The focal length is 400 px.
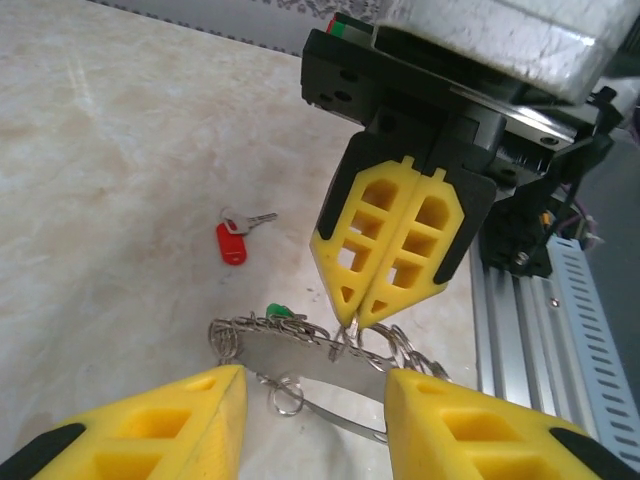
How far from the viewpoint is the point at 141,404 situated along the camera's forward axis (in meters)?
0.072

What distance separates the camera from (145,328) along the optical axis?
28.9 cm

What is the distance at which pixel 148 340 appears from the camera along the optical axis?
283 millimetres

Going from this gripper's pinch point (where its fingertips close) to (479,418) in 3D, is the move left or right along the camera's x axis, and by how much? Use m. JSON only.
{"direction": "right", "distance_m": 0.030}

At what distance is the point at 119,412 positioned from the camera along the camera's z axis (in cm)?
6.9

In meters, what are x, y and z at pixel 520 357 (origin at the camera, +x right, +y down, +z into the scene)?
(0.174, 0.096, 0.327)

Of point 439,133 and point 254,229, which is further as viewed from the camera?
point 254,229

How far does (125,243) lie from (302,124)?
266mm

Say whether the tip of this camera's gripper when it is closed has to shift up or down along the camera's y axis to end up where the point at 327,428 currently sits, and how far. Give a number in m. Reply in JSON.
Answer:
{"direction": "down", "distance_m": 0.091}

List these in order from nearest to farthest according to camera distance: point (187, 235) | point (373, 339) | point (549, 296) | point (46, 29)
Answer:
point (373, 339) → point (187, 235) → point (549, 296) → point (46, 29)

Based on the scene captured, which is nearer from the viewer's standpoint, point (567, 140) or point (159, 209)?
point (567, 140)

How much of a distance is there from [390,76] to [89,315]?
0.891ft

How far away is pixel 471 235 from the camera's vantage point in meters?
0.133

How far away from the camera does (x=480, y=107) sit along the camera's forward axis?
0.412 feet

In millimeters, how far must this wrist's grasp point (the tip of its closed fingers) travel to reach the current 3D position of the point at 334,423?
195

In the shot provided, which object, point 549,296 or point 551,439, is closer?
point 551,439

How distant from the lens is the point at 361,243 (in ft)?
0.448

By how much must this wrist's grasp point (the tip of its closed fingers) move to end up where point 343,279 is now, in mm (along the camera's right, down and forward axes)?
(10, -21, 46)

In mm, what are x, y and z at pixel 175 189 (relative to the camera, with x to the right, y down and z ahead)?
(-135, -53, 386)

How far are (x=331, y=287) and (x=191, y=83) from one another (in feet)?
1.548

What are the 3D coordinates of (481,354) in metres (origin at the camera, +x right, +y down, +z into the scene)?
(0.139, 0.092, 0.322)

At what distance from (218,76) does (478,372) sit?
0.484 meters

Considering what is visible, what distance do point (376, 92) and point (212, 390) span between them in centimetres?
10.6

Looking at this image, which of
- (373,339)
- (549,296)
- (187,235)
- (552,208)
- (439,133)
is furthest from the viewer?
(552,208)

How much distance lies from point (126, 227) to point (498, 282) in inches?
13.74

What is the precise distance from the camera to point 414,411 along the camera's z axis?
0.071 metres

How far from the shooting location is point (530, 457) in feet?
0.193
